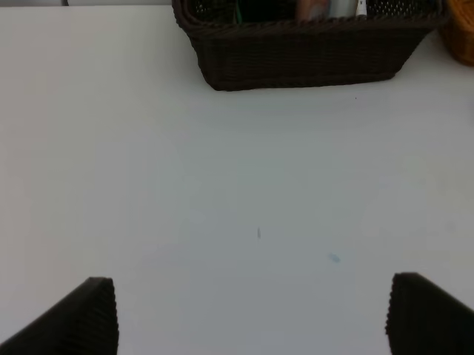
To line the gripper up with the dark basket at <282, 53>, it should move 4.3 cm right and 1.2 cm up.
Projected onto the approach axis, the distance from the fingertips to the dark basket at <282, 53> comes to 39.5 cm.
